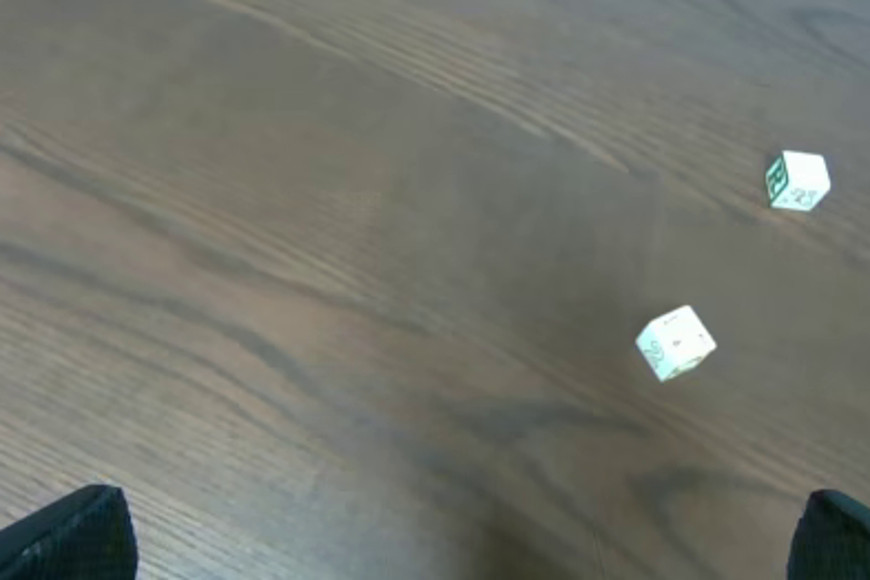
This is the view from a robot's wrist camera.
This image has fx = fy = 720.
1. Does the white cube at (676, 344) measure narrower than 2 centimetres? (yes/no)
No.
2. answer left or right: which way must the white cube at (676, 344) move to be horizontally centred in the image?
left
